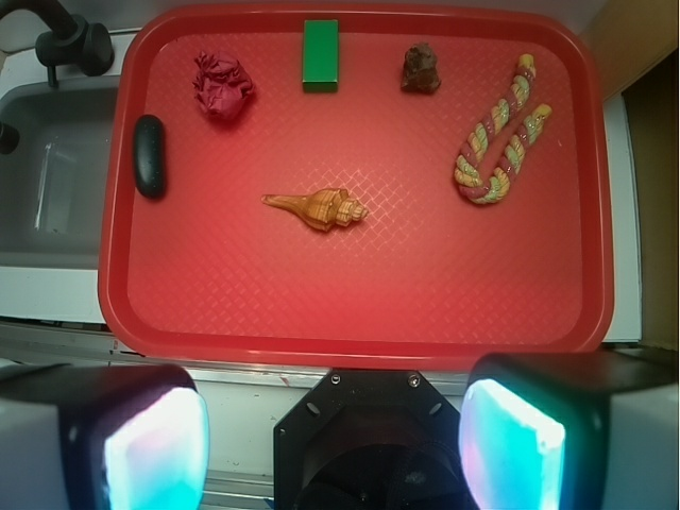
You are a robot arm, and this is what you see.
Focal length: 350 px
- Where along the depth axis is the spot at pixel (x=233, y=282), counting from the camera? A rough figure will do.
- 291 millimetres.
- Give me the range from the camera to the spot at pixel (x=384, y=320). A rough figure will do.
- 285 millimetres.
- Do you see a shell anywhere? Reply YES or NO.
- YES.
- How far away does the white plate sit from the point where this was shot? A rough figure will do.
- Not in this picture.
